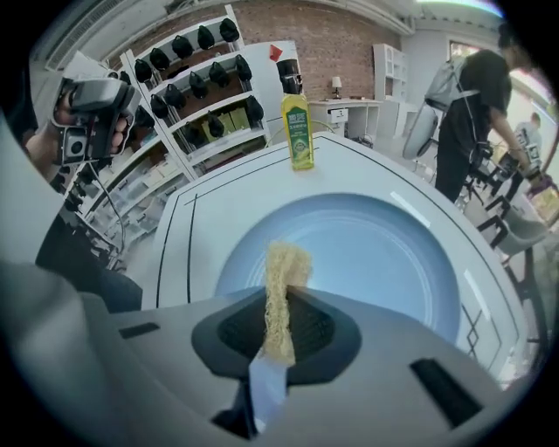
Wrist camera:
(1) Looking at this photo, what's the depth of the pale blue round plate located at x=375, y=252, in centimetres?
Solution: Approx. 13.2 centimetres.
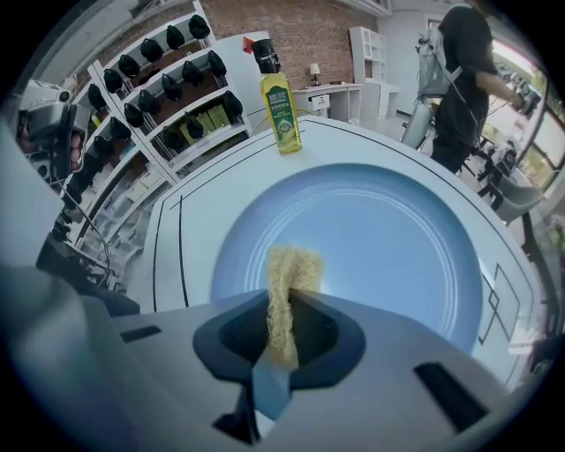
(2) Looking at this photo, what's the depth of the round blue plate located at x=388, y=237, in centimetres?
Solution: Approx. 11.5 centimetres.
